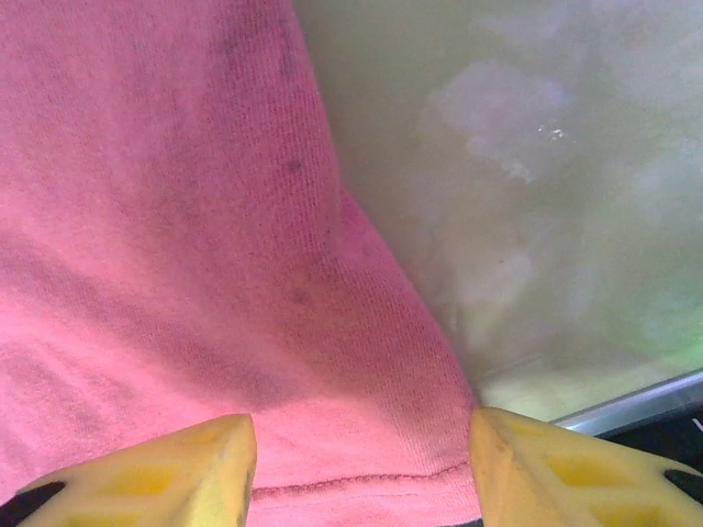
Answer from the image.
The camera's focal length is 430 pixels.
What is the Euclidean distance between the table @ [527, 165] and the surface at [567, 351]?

I get 5 cm.

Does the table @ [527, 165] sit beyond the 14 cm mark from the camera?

No

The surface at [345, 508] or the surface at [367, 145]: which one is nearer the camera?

The surface at [367, 145] is closer to the camera.

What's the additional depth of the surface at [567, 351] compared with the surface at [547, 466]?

That's about 3 cm.

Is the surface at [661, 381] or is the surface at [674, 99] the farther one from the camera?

The more distant is the surface at [661, 381].

